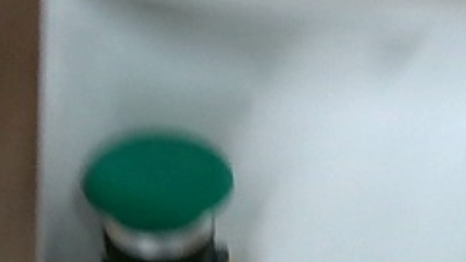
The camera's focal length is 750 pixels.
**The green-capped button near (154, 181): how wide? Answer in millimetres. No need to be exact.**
About 41mm, judging by the image.

